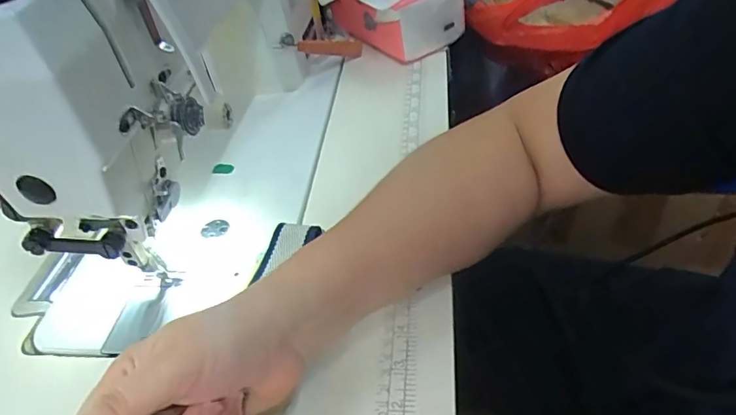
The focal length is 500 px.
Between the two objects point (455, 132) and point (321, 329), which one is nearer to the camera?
point (321, 329)

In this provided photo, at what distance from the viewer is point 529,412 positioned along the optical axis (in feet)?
1.796

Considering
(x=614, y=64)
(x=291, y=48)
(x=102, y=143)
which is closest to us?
(x=102, y=143)

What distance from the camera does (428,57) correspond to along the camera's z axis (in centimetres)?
57.1

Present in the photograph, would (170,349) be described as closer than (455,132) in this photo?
Yes

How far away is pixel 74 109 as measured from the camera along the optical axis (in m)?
0.226

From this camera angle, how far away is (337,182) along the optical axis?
53.0cm

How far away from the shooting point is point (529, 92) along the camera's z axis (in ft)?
1.124

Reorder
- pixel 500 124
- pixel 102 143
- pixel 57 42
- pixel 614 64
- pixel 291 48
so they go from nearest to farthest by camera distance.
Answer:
pixel 57 42, pixel 102 143, pixel 614 64, pixel 500 124, pixel 291 48

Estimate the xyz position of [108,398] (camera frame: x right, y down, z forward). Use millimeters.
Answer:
(-105, 77, 200)

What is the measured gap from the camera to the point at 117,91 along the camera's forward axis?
0.257 metres

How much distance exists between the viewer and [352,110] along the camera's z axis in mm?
486

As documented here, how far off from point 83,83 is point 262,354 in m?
0.153

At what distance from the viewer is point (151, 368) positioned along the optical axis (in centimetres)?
21.3

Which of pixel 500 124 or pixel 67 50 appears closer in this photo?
pixel 67 50

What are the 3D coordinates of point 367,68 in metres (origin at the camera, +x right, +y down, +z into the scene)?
(-0.001, -0.160, 0.570)

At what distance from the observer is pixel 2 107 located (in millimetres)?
226

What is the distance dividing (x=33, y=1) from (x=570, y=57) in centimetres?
63.3

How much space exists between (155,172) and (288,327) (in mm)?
140

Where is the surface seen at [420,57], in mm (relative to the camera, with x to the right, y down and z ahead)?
(60, -172, 568)

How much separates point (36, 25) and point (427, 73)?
0.406 meters

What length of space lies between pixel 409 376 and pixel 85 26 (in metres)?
0.253

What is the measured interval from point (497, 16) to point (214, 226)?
406 millimetres
